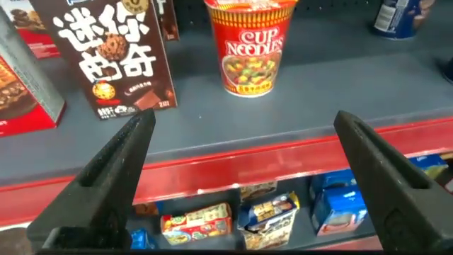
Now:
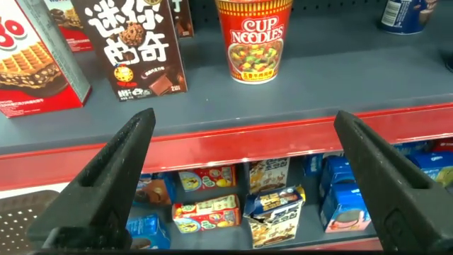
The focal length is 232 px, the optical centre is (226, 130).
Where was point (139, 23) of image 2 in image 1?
[120, 35]
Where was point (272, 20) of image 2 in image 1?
[273, 31]
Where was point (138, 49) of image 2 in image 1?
[120, 63]
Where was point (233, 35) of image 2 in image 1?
[228, 46]
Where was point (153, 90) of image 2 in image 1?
[139, 107]
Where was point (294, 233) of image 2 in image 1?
[287, 239]
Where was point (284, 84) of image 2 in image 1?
[281, 97]
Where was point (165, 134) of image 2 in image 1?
[156, 161]
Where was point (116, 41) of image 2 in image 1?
[94, 55]
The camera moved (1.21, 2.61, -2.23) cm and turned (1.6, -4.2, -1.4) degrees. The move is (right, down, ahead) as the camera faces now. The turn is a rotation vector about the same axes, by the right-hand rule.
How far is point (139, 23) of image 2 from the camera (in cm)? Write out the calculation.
In image 1: (120, 35)
Lens distortion: small
With the camera's turn undone = (120, 35) rotated by (-1.6, 4.2, 1.4) degrees = (143, 43)
Shift in y = 43 - 23 = 20 px
Pixels from centre = 43 - 130 = -87 px
Depth = (focal length × move down - pixels from centre × move ahead) / shift = (232 × 2.61 - (-87) × (-2.23)) / 20 = (605.52 - 194.01) / 20 = 411.51 / 20 = 20.6 cm
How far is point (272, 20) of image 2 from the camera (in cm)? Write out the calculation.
In image 1: (273, 31)
Lens distortion: small
With the camera's turn undone = (273, 31) rotated by (-1.6, 4.2, 1.4) degrees = (293, 38)
Shift in x = 293 - 272 = 21 px
Pixels from centre = 293 - 226 = 67 px
Depth = (focal length × move right - pixels from centre × move ahead) / shift = (232 × 1.21 - 67 × (-2.23)) / 21 = (280.72 - (-149.41)) / 21 = 430.13 / 21 = 20.5 cm
